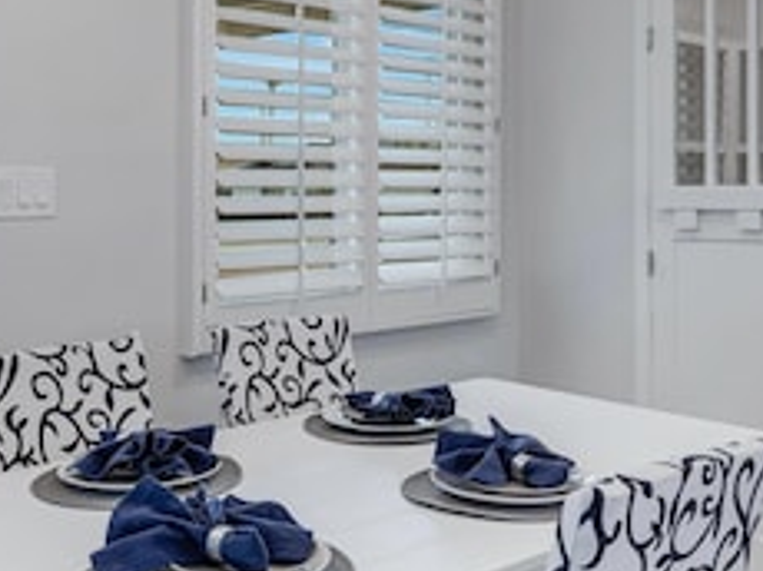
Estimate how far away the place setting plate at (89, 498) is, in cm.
184.6
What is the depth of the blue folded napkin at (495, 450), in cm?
184.3
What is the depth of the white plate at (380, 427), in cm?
225.4
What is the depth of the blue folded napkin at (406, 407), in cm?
232.8
